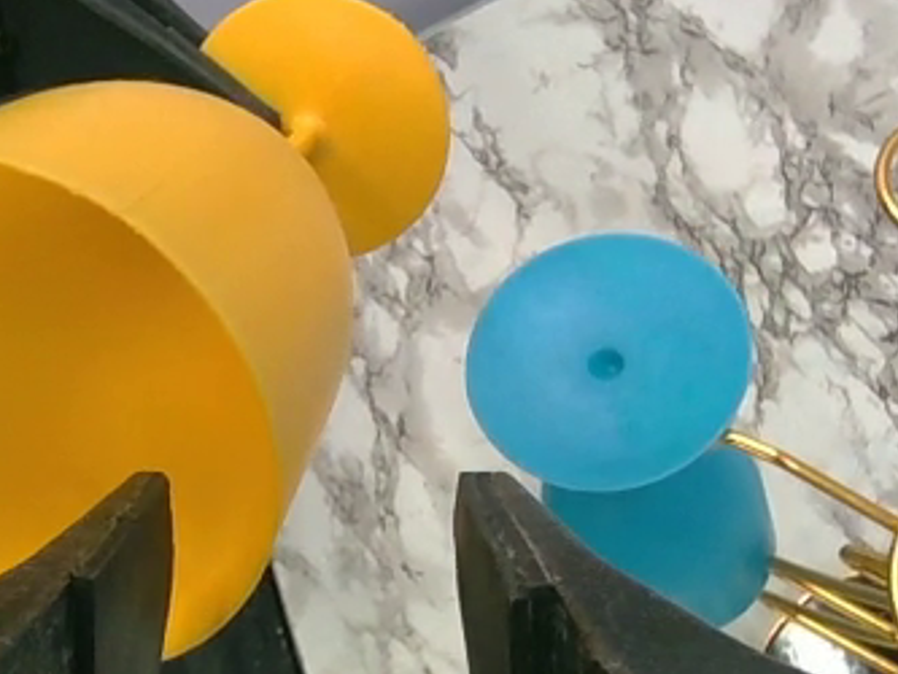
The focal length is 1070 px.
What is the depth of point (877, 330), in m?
0.566
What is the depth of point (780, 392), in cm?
57.0
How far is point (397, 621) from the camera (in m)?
0.588
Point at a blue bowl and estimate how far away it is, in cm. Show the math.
Pixel: (613, 346)
Edge pixels: (467, 362), (751, 362)
Size in the image = 751 − 467 = 284 px
Physical size ≈ 7.3 cm
Depth = focal length × physical size / size in the image = 1070 × 7.3 / 284 = 27.5 cm
